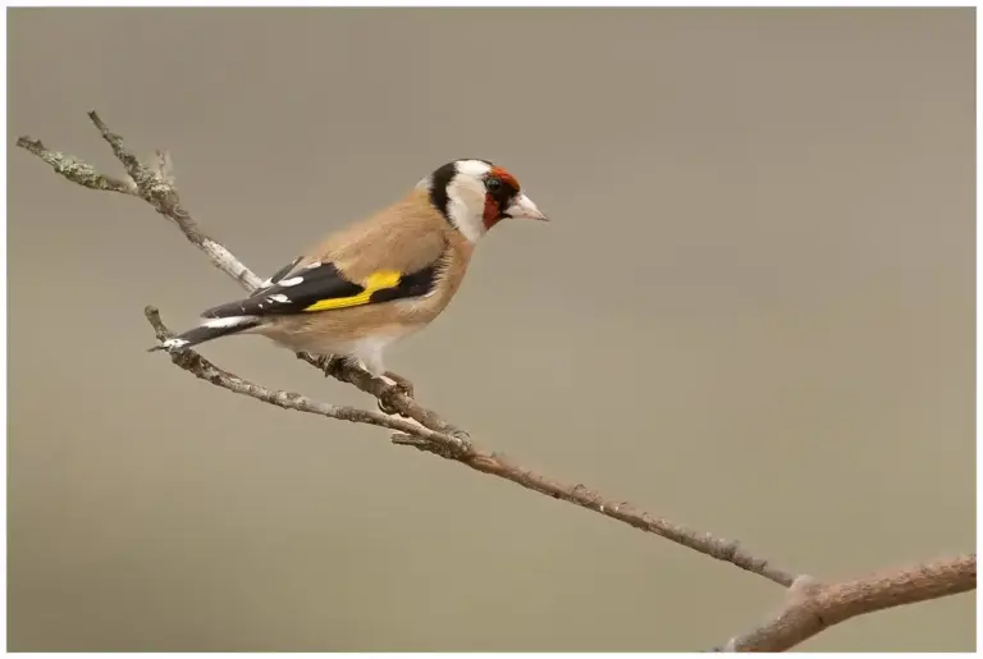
Operator: the bird how wide
Roughly is fine. Don't use digits.
Robot: six centimetres
Operator: how long is the bird actually, not in the image
Roughly is fine. Don't use digits.
Robot: thirteen centimetres
Operator: Length of the thin twig near <295, 399> (longest side)? Roughly is fine. Don't use digits.
Robot: ten centimetres
